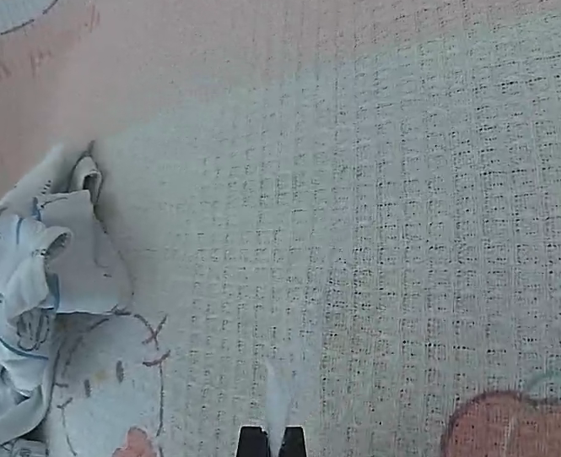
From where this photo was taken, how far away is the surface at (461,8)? approx. 6.9 in
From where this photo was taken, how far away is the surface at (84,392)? approx. 11.8 in
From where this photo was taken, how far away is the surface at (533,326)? approx. 5.4 in
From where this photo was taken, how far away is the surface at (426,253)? approx. 6.6 in
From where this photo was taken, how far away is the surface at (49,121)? approx. 17.5 in
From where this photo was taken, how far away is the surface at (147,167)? approx. 11.9 in
